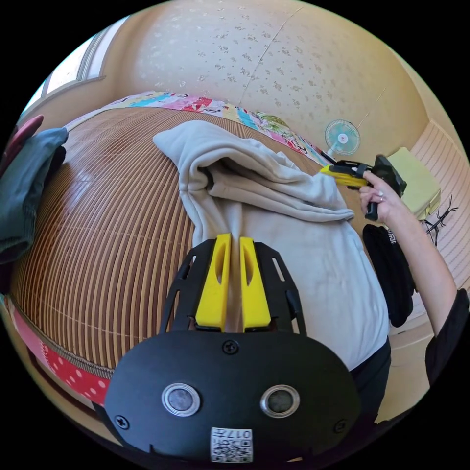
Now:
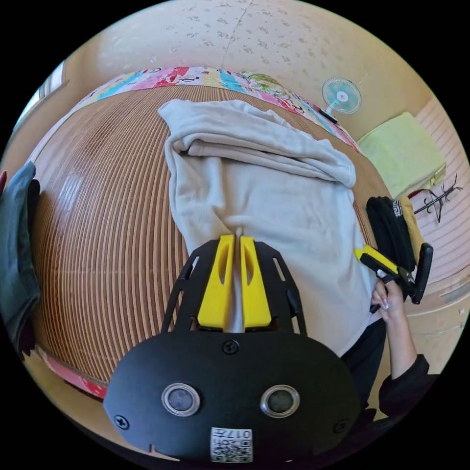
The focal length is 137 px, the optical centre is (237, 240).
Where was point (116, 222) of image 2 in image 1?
[138, 198]
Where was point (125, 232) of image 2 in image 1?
[145, 208]
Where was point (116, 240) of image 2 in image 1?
[134, 212]
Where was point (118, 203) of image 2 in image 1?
[144, 185]
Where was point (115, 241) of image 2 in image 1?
[132, 213]
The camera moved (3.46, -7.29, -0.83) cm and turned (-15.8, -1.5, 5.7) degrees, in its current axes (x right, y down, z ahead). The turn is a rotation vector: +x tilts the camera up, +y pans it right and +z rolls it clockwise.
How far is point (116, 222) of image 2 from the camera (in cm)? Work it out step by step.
Match in image 1: (138, 198)
Lens distortion: too large to triangulate
Depth by eye ≈ 17.9 cm
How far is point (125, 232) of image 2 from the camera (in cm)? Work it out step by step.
Match in image 1: (145, 208)
Lens distortion: too large to triangulate
Depth by eye ≈ 17.8 cm
